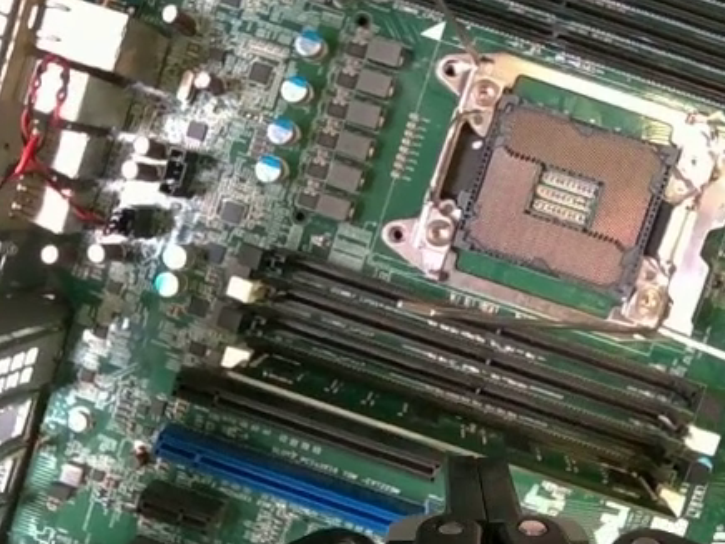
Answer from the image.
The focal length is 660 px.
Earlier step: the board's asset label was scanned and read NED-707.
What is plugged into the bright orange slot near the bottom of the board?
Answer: The brightly coloured slot near the bottom is blue, not orange, and no card is plugged into it.
Roughly how far is pixel x=498, y=363 from the empty processor socket at x=564, y=193 in the actual scene in centimeters?
Answer: 5.9
What's the z-distance of the empty processor socket at x=564, y=193 from the camera in centimeters?
Answer: 20.6
Pixel x=268, y=49: less than 14 centimeters from camera? Return a boolean.
Answer: false
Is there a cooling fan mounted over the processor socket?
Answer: No, there isn't.
Tell me how far into the scene pixel x=498, y=363 sits, measured from the camera. Give it in centimeters.
Answer: 21.1
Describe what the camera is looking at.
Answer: The camera looks down on a green computer circuit board with a metal-framed processor area and rows of long dark slots. Small electronic components and a twisted pair of red and black wires are on the left. Part of a black gripper shows at the bottom edge.
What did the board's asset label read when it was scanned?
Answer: NED-707
